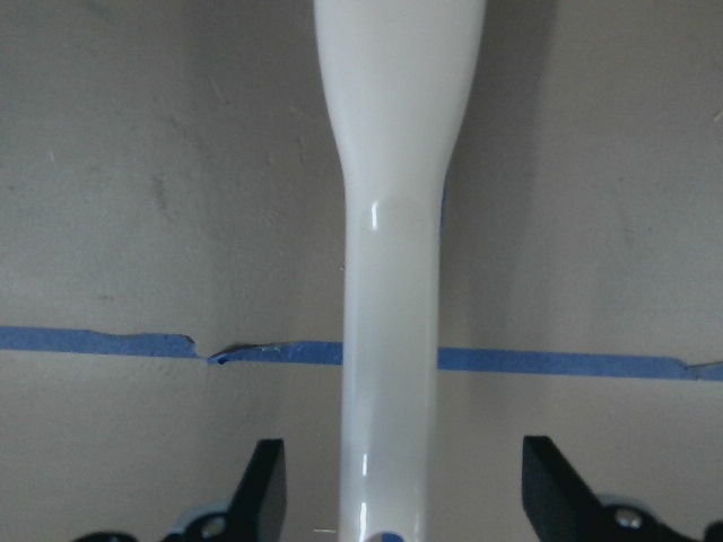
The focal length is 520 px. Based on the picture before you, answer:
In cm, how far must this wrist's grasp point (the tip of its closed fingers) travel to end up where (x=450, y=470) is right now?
7.2

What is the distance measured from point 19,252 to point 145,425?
0.267 feet

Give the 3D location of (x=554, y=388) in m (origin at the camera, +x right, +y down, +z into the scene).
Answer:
(0.076, 0.046, 0.209)

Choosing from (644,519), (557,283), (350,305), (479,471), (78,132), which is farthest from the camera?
(479,471)

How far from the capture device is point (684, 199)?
18.3 centimetres

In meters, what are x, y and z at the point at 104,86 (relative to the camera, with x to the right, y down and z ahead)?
(-0.082, -0.060, 0.167)

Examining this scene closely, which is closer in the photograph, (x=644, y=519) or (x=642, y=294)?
(x=644, y=519)

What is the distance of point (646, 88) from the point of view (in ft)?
0.557

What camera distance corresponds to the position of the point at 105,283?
190mm

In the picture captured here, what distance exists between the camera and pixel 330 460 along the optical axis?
0.723ft

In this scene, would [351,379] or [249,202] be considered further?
[249,202]

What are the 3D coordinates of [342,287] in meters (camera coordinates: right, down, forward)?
(-0.007, 0.005, 0.192)

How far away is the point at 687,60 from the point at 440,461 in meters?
0.173

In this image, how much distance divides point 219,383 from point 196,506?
63 millimetres

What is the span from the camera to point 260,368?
0.204m

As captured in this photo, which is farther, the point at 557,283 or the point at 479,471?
the point at 479,471

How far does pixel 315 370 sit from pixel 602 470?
0.432 feet

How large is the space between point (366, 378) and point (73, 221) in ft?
0.396

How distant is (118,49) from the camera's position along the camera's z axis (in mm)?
163

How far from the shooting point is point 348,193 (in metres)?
0.132

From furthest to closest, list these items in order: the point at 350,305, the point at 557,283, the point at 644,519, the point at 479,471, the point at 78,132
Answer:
1. the point at 479,471
2. the point at 557,283
3. the point at 78,132
4. the point at 350,305
5. the point at 644,519

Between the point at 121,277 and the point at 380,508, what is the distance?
122mm

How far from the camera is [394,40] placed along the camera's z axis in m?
0.119

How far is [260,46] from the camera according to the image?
6.43 inches

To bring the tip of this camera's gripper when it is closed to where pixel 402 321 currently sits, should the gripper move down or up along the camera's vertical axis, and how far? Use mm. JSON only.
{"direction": "up", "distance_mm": 45}

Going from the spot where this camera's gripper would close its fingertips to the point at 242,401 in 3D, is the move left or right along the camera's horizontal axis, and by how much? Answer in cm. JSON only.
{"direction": "left", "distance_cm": 6.0}

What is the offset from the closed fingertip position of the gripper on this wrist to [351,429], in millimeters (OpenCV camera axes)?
(-15, -17, -24)
